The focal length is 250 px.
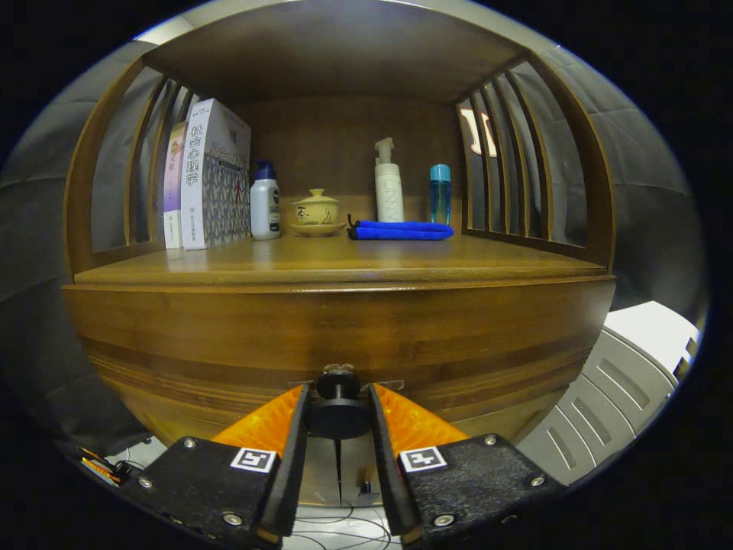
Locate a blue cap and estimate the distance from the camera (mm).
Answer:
(264, 171), 319 mm

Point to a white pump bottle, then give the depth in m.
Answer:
(388, 184), 0.382 m

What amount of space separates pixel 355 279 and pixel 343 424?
9.0 cm

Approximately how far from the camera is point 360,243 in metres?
0.279

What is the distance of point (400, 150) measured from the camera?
44.5cm

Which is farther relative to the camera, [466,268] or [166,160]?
[166,160]

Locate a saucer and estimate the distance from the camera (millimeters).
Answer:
(318, 231), 356 millimeters

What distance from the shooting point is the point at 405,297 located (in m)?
0.138

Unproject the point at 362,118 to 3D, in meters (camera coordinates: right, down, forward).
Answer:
(0.003, -0.369, 0.419)

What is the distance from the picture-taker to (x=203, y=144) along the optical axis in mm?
220

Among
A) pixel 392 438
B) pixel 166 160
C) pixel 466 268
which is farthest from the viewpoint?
pixel 166 160

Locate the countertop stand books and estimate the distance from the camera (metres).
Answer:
(210,175), 0.252 metres

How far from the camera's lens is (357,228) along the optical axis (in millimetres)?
315

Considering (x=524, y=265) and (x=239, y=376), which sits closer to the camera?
(x=239, y=376)

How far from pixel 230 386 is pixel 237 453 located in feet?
0.322

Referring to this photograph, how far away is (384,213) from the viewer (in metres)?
0.393

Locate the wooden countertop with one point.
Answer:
(331, 263)

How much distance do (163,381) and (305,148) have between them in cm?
48.8

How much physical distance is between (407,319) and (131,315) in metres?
0.193

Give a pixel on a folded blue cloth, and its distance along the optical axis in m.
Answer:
(402, 230), 0.318 m

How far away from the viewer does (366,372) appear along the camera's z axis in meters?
0.145

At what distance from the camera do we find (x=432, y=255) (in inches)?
7.67

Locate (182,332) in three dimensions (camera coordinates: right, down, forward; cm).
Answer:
(-11.8, 4.2, 12.6)
